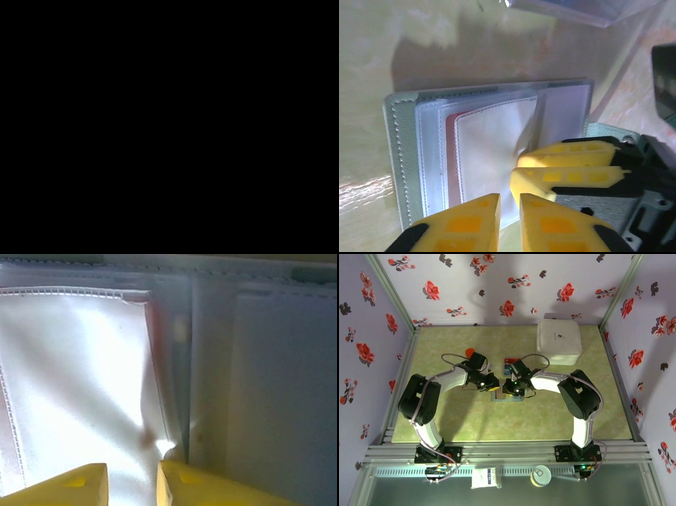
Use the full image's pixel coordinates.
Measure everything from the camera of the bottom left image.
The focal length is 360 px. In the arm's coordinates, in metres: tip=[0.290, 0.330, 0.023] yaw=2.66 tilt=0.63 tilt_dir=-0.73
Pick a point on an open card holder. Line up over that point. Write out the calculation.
Open card holder: pixel (307, 385)
Where the gripper would land: (143, 469)
Gap right in the image ≈ 0.037 m
Gap up in the image ≈ 0.033 m
Image right, in the arm's axes = (cos(yaw), sin(yaw)) = (cos(2.66), sin(2.66)) = (-0.886, 0.463)
Image up, in the arm's axes = (-sin(yaw), cos(yaw)) = (-0.463, -0.886)
Move = gap right × image right + gap up × image up = 0.037 × (-0.886, 0.463) + 0.033 × (-0.463, -0.886) = (-0.048, -0.012) m
New position = tip + move = (0.290, 0.330) + (-0.048, -0.012) = (0.242, 0.318) m
Length of the move = √((-0.048)² + (-0.012)²) = 0.049 m
Already lined up (within 0.02 m)? 0.049 ≥ 0.02, so no
